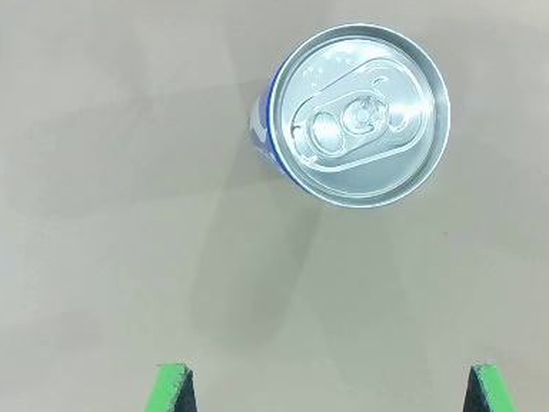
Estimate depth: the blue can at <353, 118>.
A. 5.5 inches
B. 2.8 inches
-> A
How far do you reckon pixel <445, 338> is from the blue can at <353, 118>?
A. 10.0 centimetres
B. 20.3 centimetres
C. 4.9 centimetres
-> B
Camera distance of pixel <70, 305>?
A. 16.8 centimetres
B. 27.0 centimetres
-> B
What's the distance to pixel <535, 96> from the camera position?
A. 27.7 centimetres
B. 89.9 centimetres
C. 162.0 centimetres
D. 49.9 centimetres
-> A
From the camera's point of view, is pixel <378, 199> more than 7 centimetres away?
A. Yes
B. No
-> A
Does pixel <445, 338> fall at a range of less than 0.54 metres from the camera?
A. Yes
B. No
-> A
